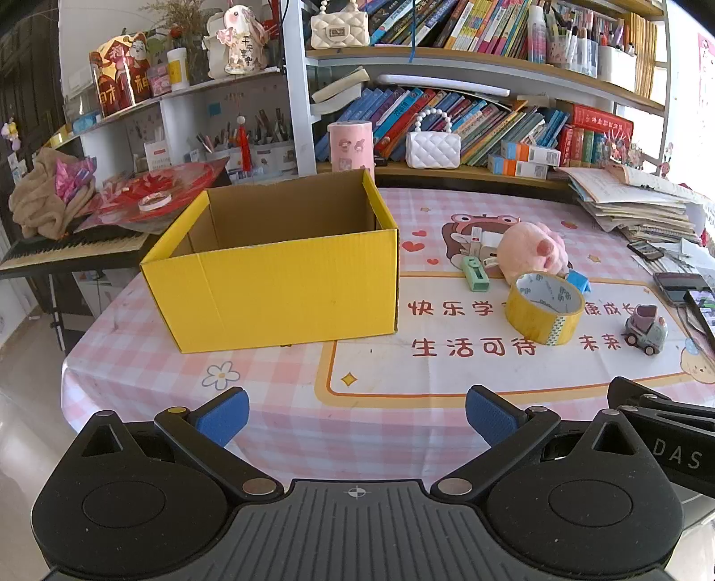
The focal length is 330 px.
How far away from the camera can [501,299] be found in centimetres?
39.4

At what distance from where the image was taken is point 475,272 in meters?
0.42

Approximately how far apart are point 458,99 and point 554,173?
30.2 cm

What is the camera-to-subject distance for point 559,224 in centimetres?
58.1

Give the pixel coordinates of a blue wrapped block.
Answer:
[579,282]

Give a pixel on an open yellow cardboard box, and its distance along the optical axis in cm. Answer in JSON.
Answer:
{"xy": [277, 286], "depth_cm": 30.7}

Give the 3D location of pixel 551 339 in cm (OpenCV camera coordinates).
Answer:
(21.0, 3.3, 31.9)

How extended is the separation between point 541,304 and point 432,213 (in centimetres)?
29.9

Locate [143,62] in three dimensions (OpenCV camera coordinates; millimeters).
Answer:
(-631, -724, 617)

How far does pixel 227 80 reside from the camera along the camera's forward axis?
64.0 centimetres

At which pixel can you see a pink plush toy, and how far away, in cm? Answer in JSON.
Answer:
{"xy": [532, 250], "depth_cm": 36.9}

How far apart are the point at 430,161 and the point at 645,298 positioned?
54.1cm

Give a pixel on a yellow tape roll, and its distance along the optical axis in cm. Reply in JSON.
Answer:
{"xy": [544, 313], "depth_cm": 31.0}

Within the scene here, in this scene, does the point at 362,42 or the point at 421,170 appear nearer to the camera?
the point at 362,42

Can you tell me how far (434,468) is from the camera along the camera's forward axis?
296mm

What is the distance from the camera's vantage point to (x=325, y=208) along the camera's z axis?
484 millimetres

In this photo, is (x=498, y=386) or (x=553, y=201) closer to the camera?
(x=498, y=386)

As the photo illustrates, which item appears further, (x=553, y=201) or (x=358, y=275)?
(x=553, y=201)

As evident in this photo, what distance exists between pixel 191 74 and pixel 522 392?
103.0 cm

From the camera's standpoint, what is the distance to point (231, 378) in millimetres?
312

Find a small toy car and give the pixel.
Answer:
(646,329)

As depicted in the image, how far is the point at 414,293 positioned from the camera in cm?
40.9

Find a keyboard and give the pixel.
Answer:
(72,248)
